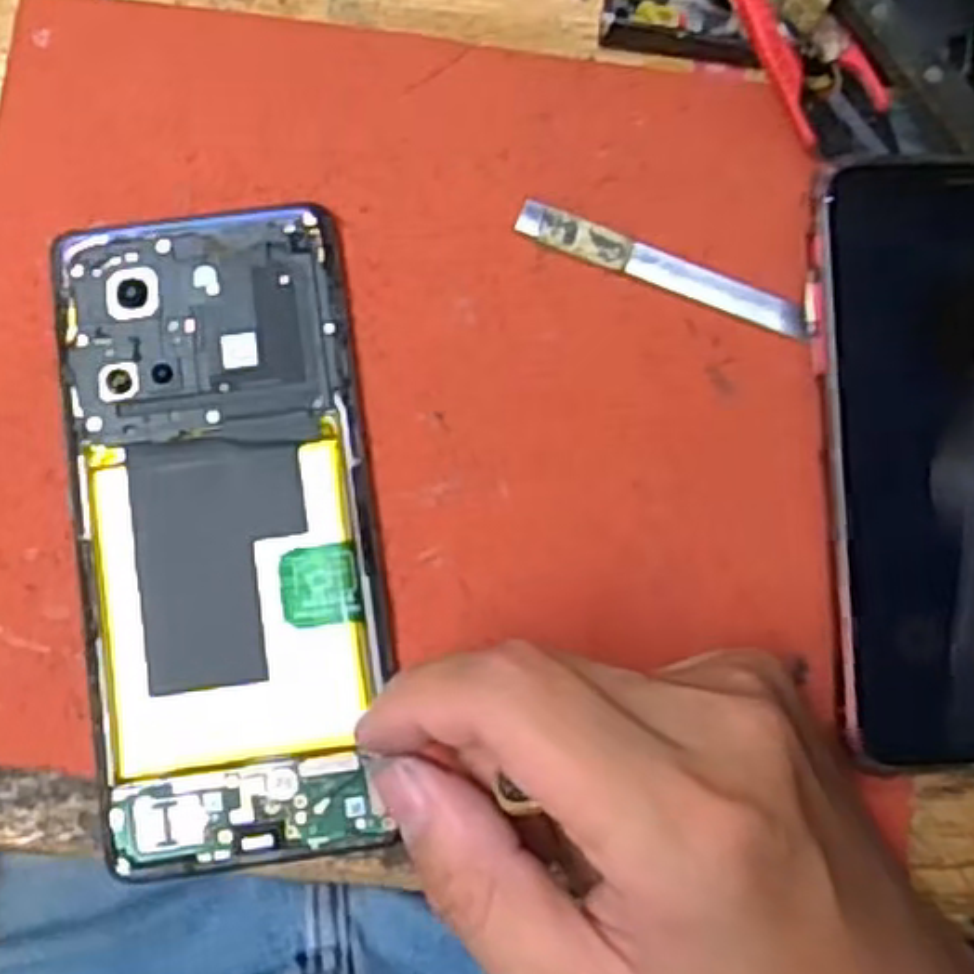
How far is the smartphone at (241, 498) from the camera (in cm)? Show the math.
Edges: (194, 216), (258, 865)
True span parallel to the image plane ≈ 16.2 cm
Apparent span = √((258 - 194)² + (865 - 216)²) = 652 px
Focal length ≈ 1200 px
Depth = focal length × true span / apparent span = 1200 × 16.2 / 652 = 29.8 cm
